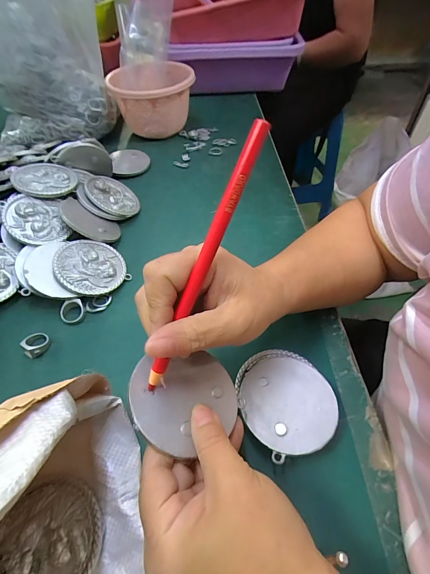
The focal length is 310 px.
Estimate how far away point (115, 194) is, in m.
0.413
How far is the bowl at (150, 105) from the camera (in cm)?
53.6
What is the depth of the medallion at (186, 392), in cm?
20.6
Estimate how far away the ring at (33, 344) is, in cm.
30.3
